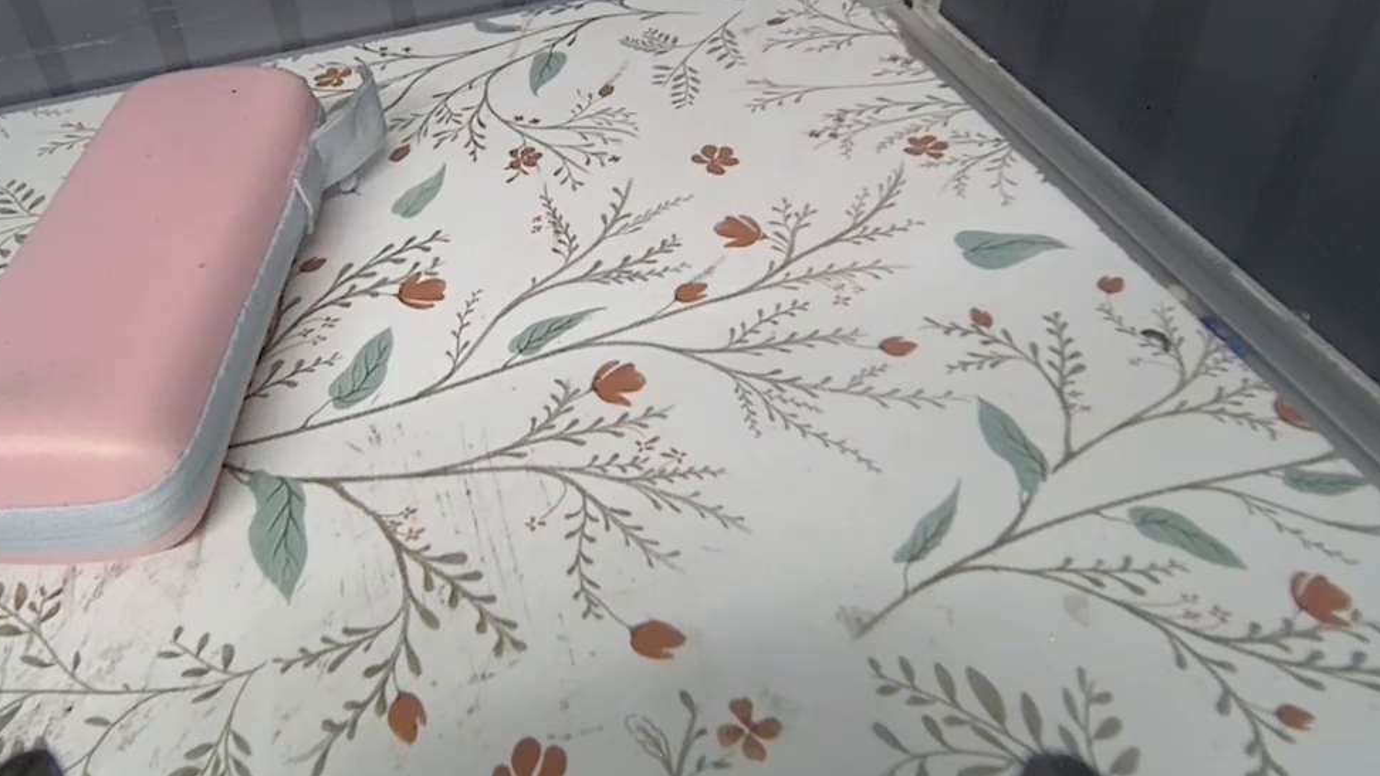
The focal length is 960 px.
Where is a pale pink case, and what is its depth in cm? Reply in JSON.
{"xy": [67, 430], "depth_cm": 22.4}
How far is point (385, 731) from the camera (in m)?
0.209
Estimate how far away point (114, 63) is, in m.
0.453
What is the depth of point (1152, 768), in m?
0.193
